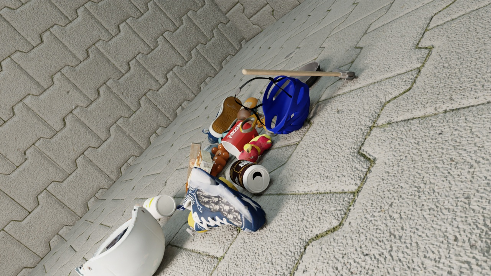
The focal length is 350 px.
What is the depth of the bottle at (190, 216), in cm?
93.8
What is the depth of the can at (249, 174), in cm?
91.6
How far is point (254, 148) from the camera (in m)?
1.025
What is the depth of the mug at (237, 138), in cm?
117.4
